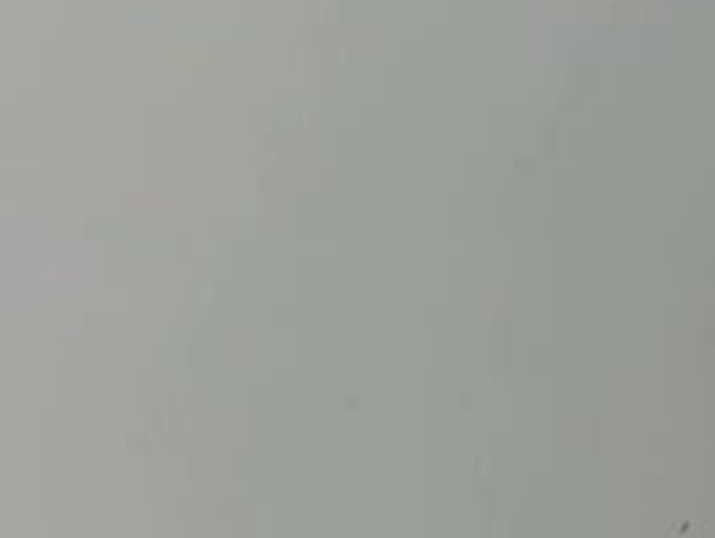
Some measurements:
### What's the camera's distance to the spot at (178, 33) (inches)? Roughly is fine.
8

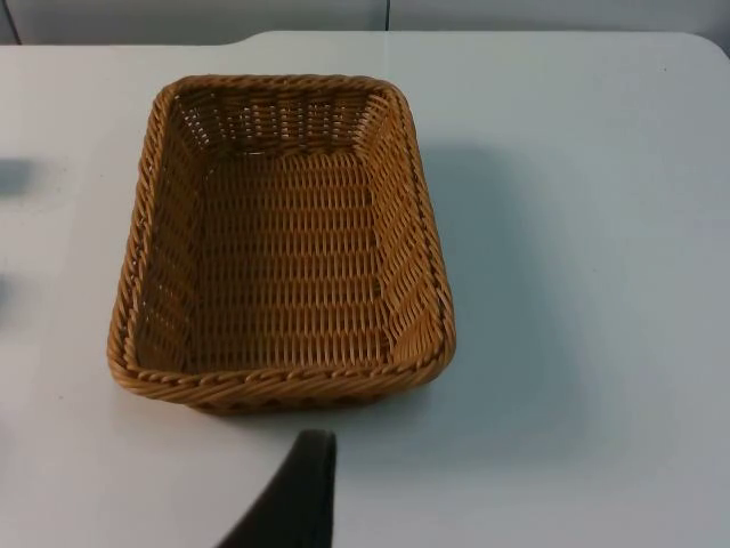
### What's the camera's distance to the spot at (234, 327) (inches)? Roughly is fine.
19

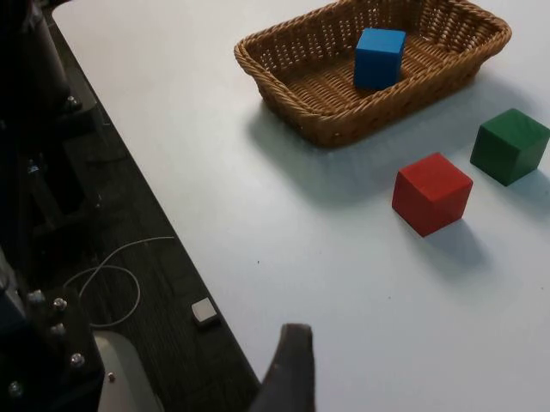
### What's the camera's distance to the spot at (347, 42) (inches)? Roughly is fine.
28

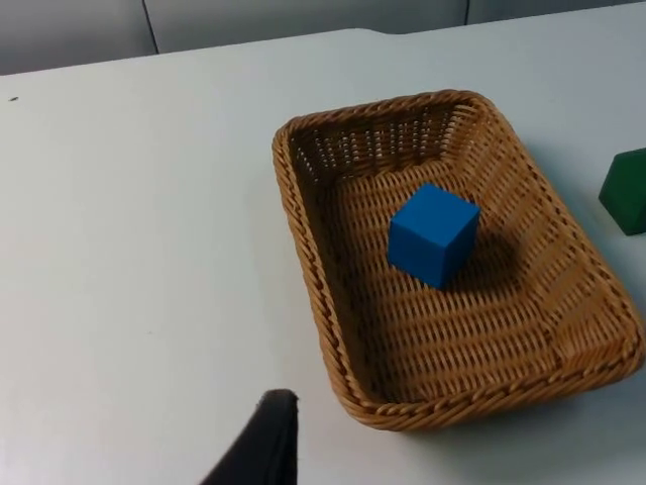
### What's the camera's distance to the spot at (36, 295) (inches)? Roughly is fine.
20

